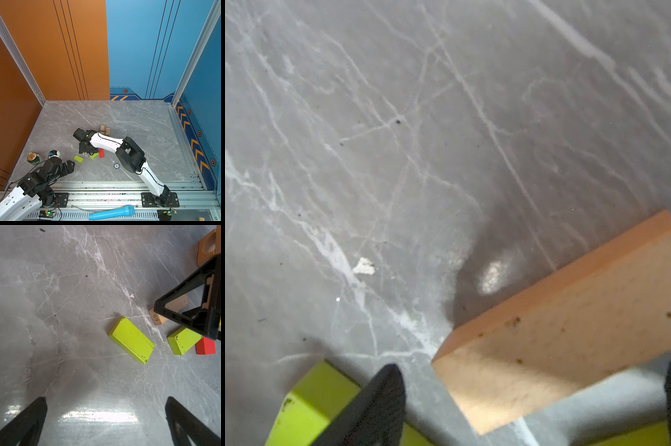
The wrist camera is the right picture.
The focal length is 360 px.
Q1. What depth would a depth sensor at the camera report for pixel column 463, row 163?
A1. Maybe 102 millimeters.

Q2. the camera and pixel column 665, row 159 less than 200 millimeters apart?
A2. yes

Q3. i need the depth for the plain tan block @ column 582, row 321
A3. That's 86 millimeters.

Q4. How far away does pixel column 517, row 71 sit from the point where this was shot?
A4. Maybe 87 millimeters.

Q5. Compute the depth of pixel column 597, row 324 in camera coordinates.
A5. Depth: 85 millimeters.

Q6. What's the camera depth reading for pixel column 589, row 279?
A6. It's 83 millimeters away.

